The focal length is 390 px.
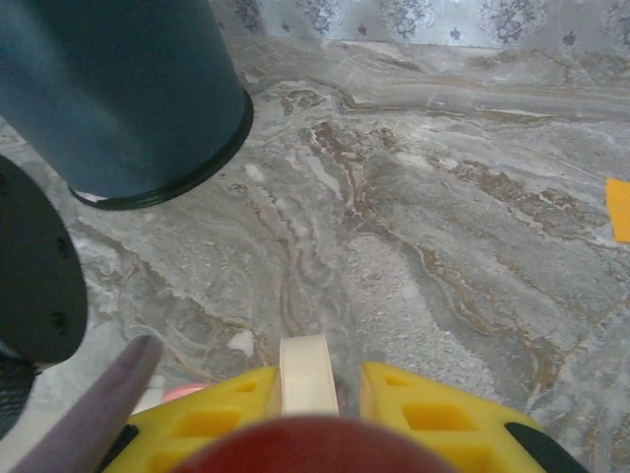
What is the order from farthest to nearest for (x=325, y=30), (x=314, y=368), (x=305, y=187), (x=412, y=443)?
(x=325, y=30) > (x=305, y=187) > (x=314, y=368) > (x=412, y=443)

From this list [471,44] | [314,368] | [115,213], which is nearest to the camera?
[314,368]

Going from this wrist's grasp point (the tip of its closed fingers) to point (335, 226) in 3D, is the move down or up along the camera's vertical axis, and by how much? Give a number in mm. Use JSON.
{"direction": "up", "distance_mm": 45}

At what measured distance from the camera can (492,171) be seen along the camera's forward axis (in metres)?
0.331

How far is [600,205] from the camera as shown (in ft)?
0.954

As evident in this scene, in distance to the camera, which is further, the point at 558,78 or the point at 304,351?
the point at 558,78

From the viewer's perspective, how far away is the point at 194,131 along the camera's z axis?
0.371m

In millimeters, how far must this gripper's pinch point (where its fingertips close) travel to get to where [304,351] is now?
9

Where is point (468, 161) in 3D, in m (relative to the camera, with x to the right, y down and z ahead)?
(0.136, -0.068, 0.344)

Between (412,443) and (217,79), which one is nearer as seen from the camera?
(412,443)

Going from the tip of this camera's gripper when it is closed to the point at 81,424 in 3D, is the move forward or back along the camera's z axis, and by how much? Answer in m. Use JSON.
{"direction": "back", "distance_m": 0.040}

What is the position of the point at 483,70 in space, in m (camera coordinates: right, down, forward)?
(0.183, -0.182, 0.416)

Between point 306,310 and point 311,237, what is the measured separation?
6.7cm

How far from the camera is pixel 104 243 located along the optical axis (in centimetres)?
37.2

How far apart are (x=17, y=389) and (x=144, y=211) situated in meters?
0.334

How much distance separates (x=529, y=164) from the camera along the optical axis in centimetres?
32.9

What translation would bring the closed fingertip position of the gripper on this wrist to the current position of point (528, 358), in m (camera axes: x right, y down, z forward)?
(0.131, 0.040, 0.145)

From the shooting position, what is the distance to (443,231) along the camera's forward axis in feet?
1.004

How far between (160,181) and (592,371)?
37.8 cm

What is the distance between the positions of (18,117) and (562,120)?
480mm

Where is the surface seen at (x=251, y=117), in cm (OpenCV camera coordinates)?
(-7.5, -13.8, 44.3)

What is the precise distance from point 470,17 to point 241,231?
34.5 cm

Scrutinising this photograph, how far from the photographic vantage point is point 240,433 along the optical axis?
6.1 cm

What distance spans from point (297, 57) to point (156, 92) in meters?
0.242

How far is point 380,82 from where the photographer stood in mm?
439

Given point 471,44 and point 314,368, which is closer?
point 314,368

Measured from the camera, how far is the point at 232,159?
1.348 ft
